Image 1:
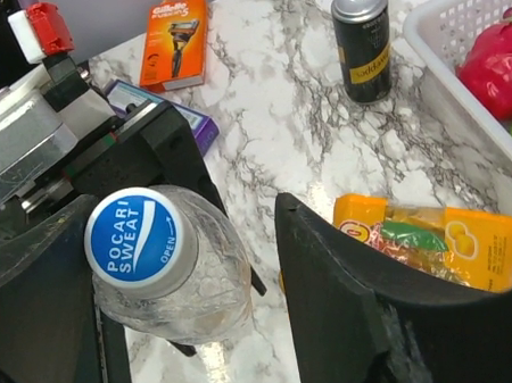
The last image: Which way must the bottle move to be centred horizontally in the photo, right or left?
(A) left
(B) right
(B)
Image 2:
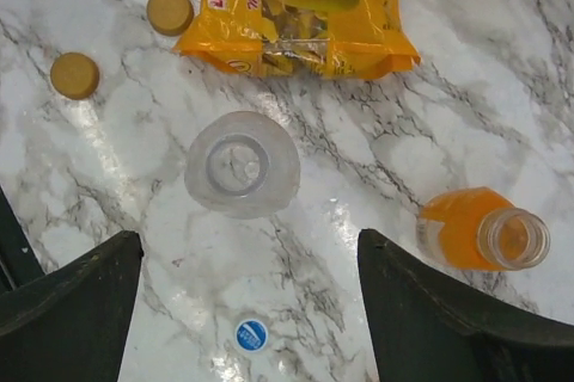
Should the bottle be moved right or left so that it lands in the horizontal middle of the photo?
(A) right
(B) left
(B)
